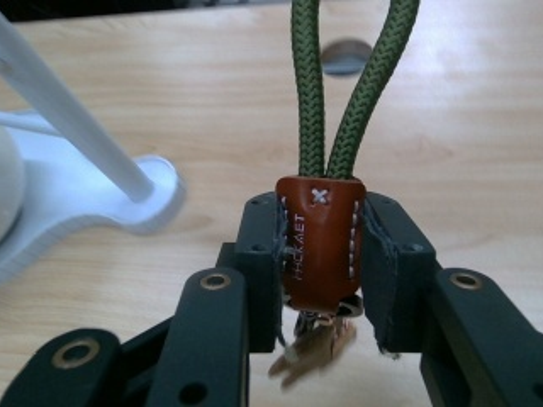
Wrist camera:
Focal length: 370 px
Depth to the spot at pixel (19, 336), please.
Around 0.254 m.
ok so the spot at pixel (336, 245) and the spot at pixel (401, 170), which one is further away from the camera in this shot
The spot at pixel (401, 170).
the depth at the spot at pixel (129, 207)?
Around 0.269 m.
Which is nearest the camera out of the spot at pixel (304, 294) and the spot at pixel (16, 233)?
The spot at pixel (304, 294).
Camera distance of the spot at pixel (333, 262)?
Around 0.080 m.
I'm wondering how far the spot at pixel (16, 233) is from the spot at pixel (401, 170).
Around 0.283 m.
